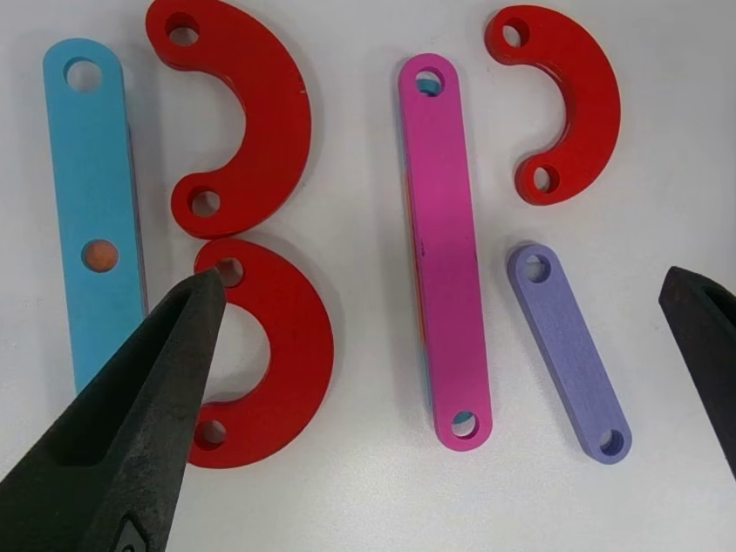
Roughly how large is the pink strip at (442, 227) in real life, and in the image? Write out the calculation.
Real span: about 13.3 cm
Edge pixels: (425, 54), (465, 450)
Span in the image = sqrt((465 - 425)^2 + (450 - 54)^2) = 398 px
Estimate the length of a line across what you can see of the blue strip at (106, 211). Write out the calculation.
Real span: about 2.1 cm
Edge pixels: (58, 216), (136, 208)
Span in the image = sqrt((136 - 58)^2 + (216 - 208)^2) = 78 px
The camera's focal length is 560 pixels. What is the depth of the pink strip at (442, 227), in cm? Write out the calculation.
Depth = focal length * real span / span in the image = 560 * 13.3 / 398 = 18.7 cm
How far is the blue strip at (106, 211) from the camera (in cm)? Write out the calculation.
Depth = focal length * real span / span in the image = 560 * 2.1 / 78 = 15.1 cm
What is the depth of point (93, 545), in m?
0.065
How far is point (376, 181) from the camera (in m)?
0.190
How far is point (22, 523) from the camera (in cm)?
6.4
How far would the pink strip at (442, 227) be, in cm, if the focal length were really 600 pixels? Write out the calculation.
Depth = focal length * real span / span in the image = 600 * 13.3 / 398 = 20.1 cm
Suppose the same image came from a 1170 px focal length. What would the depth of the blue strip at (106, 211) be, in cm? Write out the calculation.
Depth = focal length * real span / span in the image = 1170 * 2.1 / 78 = 31.5 cm
